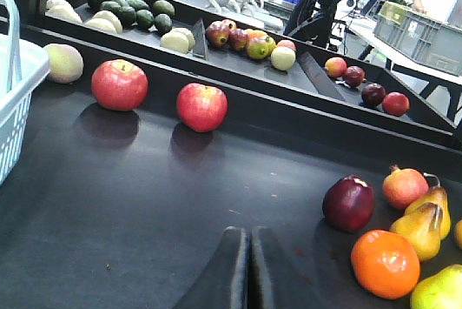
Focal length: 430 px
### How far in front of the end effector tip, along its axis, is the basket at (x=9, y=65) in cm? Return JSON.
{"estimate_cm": 30.3}

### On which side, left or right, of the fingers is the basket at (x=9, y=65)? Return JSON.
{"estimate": "left"}

